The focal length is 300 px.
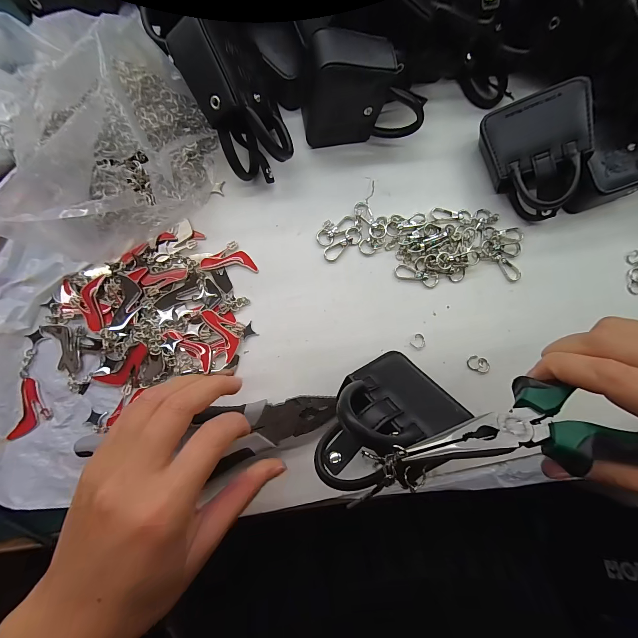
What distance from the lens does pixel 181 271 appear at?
252mm

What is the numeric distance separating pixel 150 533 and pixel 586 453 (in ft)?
0.656

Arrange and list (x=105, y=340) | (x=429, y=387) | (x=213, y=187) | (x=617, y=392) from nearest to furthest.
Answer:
(x=617, y=392), (x=429, y=387), (x=105, y=340), (x=213, y=187)

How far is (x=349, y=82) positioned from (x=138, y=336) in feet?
0.832

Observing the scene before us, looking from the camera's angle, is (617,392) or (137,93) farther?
(137,93)

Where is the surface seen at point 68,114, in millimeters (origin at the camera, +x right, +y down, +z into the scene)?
(-193, -157, 228)

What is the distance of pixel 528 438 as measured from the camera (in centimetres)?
14.5

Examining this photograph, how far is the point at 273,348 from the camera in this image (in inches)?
9.86

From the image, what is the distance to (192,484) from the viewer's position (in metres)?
0.146

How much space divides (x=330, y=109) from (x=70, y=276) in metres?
0.252

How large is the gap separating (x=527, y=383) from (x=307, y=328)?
0.158 metres

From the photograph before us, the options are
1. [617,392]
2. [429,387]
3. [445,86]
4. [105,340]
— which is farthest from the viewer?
[445,86]

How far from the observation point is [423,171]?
0.933 feet

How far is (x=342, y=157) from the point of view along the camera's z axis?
0.279 m

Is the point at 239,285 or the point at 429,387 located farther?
the point at 239,285

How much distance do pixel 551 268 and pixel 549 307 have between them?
0.040 metres

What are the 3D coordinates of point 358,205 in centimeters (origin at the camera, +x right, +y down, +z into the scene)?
(3.6, -10.4, 27.2)

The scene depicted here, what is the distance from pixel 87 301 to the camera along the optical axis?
0.241 metres

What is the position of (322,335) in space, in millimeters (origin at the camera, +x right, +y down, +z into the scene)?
(3, 14, 256)

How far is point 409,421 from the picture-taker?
178 millimetres

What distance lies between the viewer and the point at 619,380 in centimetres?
13.5

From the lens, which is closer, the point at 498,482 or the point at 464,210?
the point at 498,482

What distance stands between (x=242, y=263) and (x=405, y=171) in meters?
0.177
